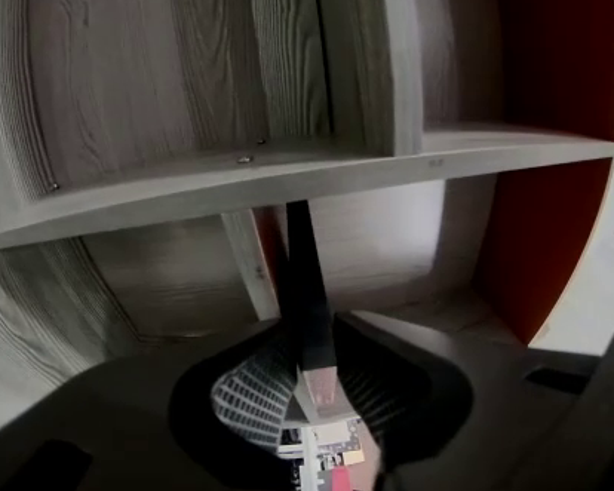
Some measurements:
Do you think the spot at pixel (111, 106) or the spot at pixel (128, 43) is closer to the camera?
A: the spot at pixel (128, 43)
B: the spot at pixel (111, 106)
A: the spot at pixel (128, 43)
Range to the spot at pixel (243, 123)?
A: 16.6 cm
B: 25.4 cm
A: 16.6 cm
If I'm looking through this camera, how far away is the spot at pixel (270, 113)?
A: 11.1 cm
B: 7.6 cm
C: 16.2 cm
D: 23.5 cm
C: 16.2 cm
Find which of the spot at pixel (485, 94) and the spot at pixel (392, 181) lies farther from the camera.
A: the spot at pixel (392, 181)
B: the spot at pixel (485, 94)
B: the spot at pixel (485, 94)
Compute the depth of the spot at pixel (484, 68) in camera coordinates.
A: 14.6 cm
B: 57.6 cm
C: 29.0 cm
A: 14.6 cm
